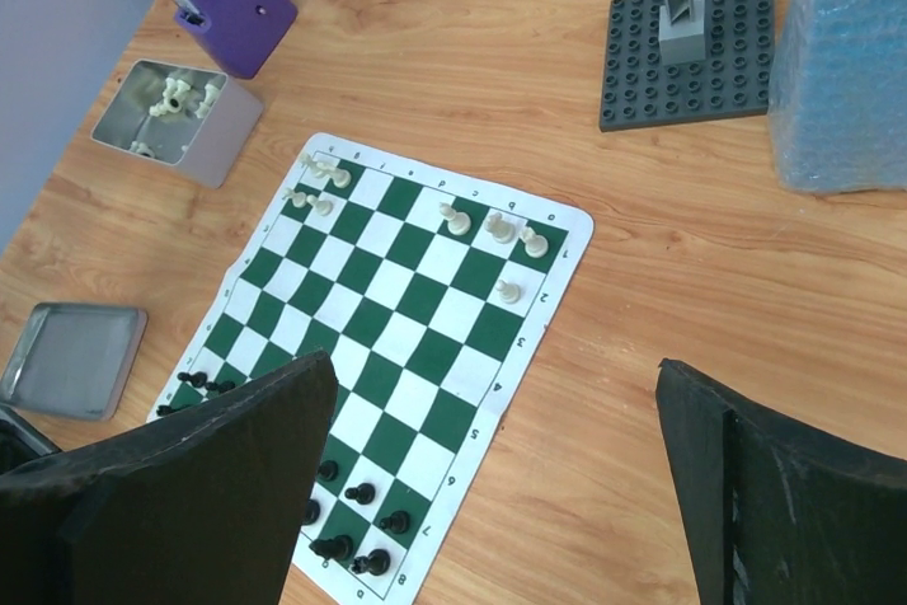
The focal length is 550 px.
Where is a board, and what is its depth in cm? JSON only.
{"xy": [353, 282], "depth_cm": 47.8}
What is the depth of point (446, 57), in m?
0.529
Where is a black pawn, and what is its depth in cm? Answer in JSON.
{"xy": [361, 492], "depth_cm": 40.1}
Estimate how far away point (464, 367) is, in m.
0.412
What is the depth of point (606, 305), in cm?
38.8
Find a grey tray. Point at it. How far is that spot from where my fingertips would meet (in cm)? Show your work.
Where the fingertips would meet: at (493, 368), depth ≈ 14.9 cm
Grey tray: at (74, 355), depth ≈ 59.3 cm
Forward = object depth − fingertip depth = 59.3 − 14.9 = 44.4 cm
Right of the fingertips ≈ -47.9 cm
Down from the fingertips ≈ 4.1 cm
Straight-line distance = √(forward² + right² + down²) = √(44.4² + (-47.9)² + 4.1²) = 65.4 cm
